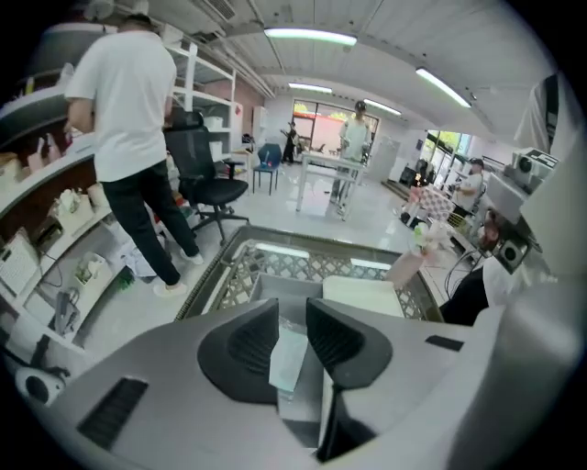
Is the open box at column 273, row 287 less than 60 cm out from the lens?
yes

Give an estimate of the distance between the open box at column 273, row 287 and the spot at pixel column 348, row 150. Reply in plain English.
Between the open box at column 273, row 287 and the spot at pixel column 348, row 150, the distance is 2334 mm.

